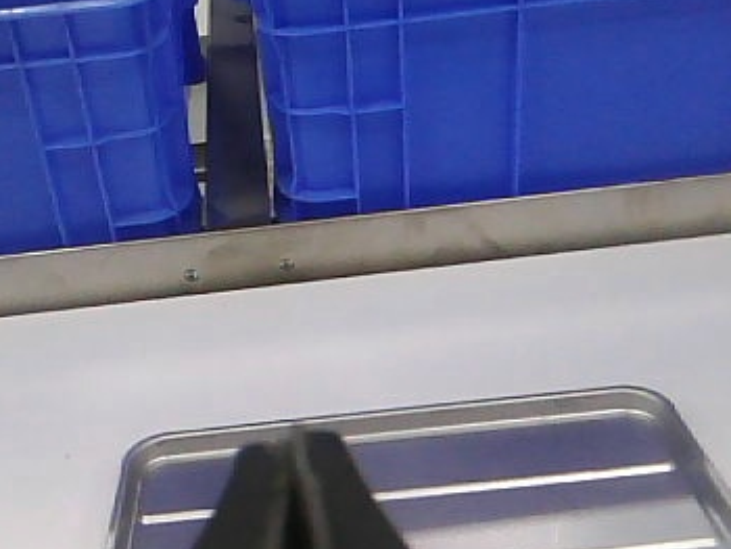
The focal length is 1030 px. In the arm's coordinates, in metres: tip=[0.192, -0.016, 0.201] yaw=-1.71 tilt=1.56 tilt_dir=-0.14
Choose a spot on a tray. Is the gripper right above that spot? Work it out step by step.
Tray: at (447, 510)
Spot straight below the gripper: below the image
Gap right in the image ~ 0.045 m
Gap up in the image ~ 0.243 m
Image right, in the arm's axes = (cos(yaw), sin(yaw)) = (cos(-1.71), sin(-1.71)) = (-0.139, -0.990)
Image up, in the arm's axes = (-sin(yaw), cos(yaw)) = (0.990, -0.139)
Move = gap right * image right + gap up * image up = 0.045 * (-0.139, -0.990) + 0.243 * (0.990, -0.139) = (0.234, -0.078) m
Target = tip + move = (0.192, -0.016) + (0.234, -0.078) = (0.426, -0.094) m
Length of the move = sqrt(0.234**2 + (-0.078)**2) = 0.247 m
Lined up (within 0.02 m)? 0.247 >= 0.02, so no
